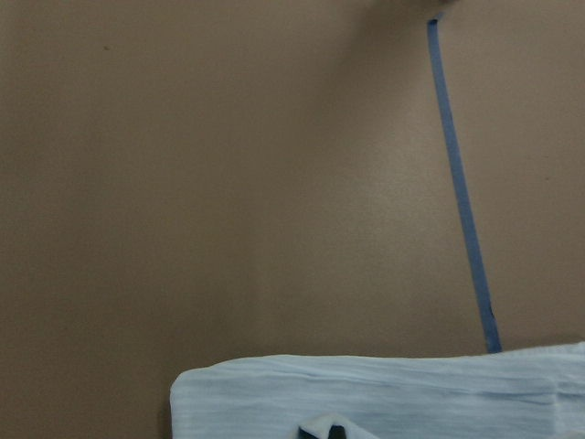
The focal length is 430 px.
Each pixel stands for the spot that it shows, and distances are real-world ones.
How long would a straight line from the spot at pixel [47, 103] to the spot at pixel [149, 91] be?
Answer:
7.4 cm.
How long would a straight line from the spot at pixel [538, 186] to the spot at pixel [59, 371] be?
Answer:
35.5 cm.
How long would a straight line from the spot at pixel [563, 173] to the spot at pixel [15, 352] be?
Answer:
40.4 cm.
For this image, determine the depth of the spot at pixel [538, 186].
Answer:
33.0 cm.
As seen in the photo, which lies farther from the camera: the spot at pixel [15, 352] or the spot at pixel [149, 91]?
Answer:
The spot at pixel [149, 91].
